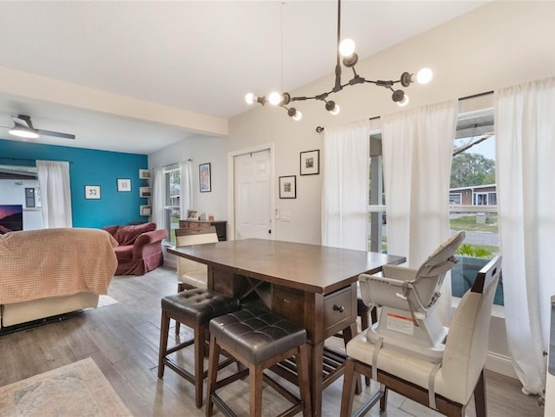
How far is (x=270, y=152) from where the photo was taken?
12.3ft

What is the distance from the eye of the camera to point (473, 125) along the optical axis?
86.3 inches

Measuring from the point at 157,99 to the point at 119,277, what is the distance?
10.4 feet

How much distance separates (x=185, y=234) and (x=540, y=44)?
313 cm

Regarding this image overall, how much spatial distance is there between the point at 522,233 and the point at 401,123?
1201 mm

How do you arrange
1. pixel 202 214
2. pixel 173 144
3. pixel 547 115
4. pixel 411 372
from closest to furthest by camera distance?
pixel 411 372 < pixel 547 115 < pixel 202 214 < pixel 173 144

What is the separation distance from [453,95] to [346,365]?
214cm

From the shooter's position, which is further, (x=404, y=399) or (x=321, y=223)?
(x=321, y=223)

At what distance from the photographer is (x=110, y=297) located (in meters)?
3.72

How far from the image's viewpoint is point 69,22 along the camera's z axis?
2.03 m

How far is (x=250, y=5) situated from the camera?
193 cm

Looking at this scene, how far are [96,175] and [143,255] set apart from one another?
2814 mm

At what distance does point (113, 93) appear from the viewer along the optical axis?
3.25 meters

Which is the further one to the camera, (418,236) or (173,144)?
(173,144)

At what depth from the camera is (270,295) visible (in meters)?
1.86

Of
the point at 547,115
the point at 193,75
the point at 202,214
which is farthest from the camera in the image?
the point at 202,214

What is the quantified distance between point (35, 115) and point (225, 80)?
10.4ft

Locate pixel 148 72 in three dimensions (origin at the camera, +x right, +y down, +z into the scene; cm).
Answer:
(-136, -142, 283)

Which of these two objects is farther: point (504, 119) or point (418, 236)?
point (418, 236)

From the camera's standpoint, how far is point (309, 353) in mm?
1469

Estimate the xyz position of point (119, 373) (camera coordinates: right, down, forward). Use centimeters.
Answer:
(-118, 123, 202)

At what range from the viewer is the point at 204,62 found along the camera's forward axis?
2.68m

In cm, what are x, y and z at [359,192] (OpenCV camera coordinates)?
(81, -16, 268)
